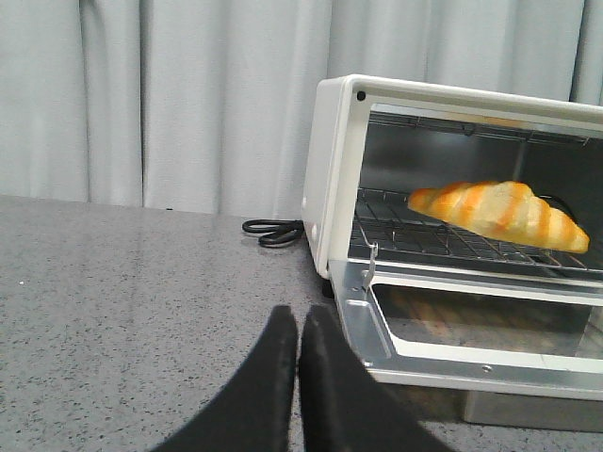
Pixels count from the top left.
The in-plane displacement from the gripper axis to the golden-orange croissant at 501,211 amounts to 177 millimeters to the right and 74 millimeters down.
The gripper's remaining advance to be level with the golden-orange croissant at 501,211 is 278 millimeters.
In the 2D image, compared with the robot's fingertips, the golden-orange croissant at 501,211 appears higher.
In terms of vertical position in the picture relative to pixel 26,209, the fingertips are further down.
